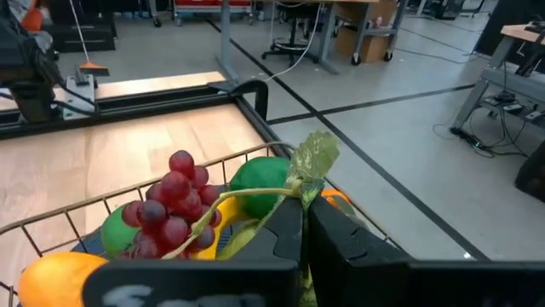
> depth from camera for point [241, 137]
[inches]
21.1 inches
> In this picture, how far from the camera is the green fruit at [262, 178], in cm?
25.7 centimetres
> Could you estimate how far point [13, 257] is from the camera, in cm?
31.3 centimetres
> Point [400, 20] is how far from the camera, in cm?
333.3 centimetres
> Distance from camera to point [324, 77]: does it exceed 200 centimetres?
yes
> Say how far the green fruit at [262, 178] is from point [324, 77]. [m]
2.881 metres
